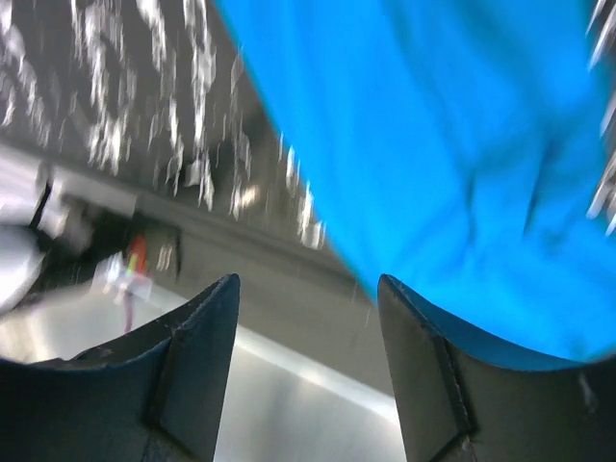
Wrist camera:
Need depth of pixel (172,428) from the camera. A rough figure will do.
8 centimetres
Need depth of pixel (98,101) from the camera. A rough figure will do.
40 centimetres
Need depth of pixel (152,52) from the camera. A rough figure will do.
35 centimetres
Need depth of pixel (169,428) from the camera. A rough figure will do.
8 centimetres
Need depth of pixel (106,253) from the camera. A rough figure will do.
44 centimetres
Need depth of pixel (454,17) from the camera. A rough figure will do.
24 centimetres
